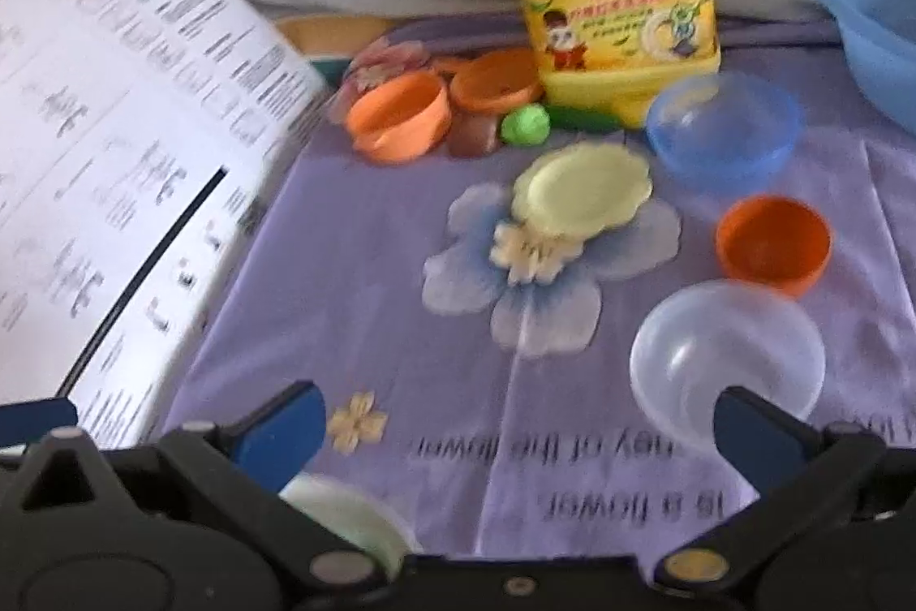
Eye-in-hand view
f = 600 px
Width of the pale yellow scalloped plate @ 582,190 greater than 8 centimeters? Write 1 for yes and 0 for no. -> 1
How far away from the viewer does the small orange bowl @ 771,241 sit? Answer in a sentence. -> The small orange bowl @ 771,241 appears at a camera distance of 33.2 centimeters.
Checking: how far is the pale yellow scalloped plate @ 582,190 from the small orange bowl @ 771,241? Answer in a sentence. -> Measured in 3D, the distance from the pale yellow scalloped plate @ 582,190 to the small orange bowl @ 771,241 is 14.4 centimeters.
